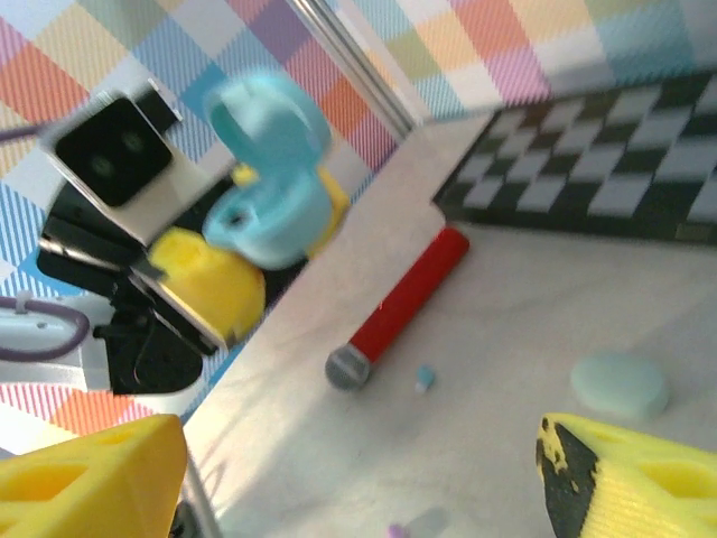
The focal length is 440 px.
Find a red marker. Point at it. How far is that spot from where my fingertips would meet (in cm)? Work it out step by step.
Where the fingertips would meet: at (360, 436), depth ≈ 9.3 cm
Red marker: at (403, 297), depth ≈ 50.7 cm
Forward = object depth - fingertip depth = 50.7 - 9.3 = 41.4 cm
Right of the fingertips ≈ 5.7 cm
Down from the fingertips ≈ -0.4 cm
Straight-line distance = sqrt(forward^2 + right^2 + down^2) = sqrt(41.4^2 + 5.7^2 + (-0.4)^2) = 41.8 cm
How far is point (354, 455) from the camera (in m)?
0.451
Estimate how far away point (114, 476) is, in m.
0.068
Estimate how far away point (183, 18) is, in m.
0.693
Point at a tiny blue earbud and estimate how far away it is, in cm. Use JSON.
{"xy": [425, 379], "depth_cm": 44.0}
